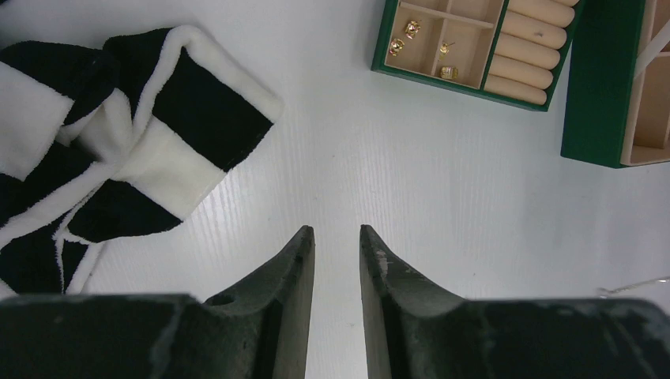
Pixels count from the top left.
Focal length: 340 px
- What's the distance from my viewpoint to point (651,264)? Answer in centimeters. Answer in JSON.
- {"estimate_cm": 39.3}
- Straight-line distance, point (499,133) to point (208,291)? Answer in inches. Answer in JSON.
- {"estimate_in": 11.8}
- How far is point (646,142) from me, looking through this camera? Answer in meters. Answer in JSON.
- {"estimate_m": 0.318}
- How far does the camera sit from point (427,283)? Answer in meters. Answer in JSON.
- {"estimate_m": 0.086}
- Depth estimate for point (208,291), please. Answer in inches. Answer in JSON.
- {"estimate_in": 11.9}
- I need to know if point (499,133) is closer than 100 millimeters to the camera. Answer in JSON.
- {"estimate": false}
